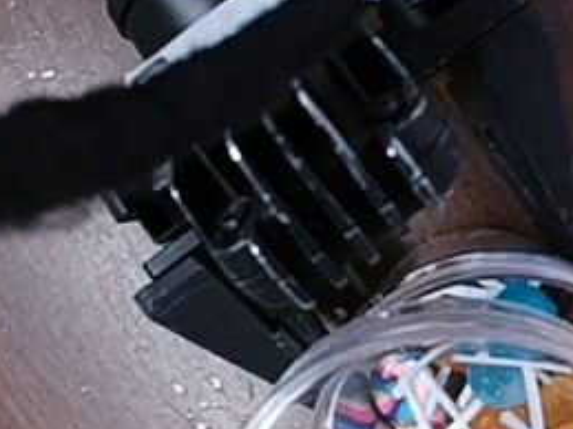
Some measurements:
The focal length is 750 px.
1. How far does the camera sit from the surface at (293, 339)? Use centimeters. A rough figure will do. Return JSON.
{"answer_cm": 18}
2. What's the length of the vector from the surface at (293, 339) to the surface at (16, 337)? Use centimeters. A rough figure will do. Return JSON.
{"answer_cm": 13}
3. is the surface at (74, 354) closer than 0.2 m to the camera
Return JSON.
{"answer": false}
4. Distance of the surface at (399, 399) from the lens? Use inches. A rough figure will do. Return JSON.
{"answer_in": 6}
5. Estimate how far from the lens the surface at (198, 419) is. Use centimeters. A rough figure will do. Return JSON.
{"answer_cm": 24}
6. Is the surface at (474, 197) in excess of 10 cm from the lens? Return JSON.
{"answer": true}
